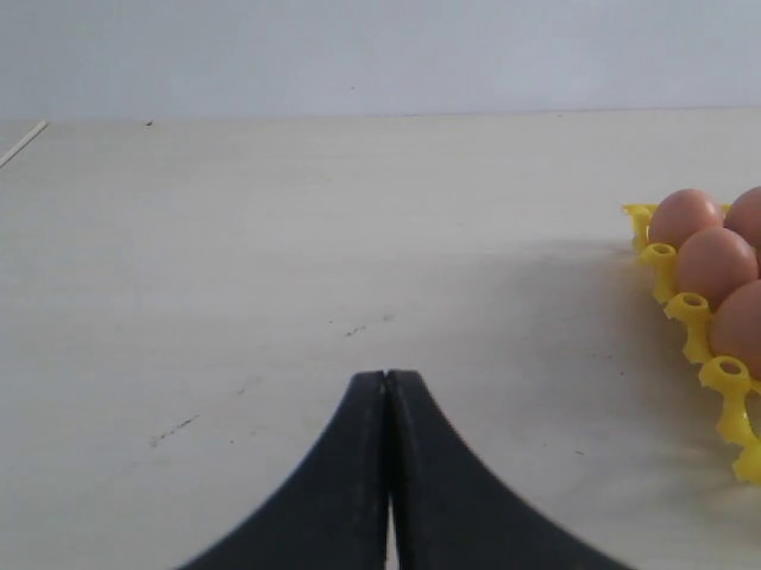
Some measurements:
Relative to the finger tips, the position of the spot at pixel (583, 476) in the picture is lower.
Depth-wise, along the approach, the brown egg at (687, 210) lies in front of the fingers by 25.0 centimeters.
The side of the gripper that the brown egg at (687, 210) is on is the right.
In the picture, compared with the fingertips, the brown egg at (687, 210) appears higher.
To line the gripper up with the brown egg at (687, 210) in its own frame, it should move 18.9 centimeters to the right and 2.8 centimeters down.
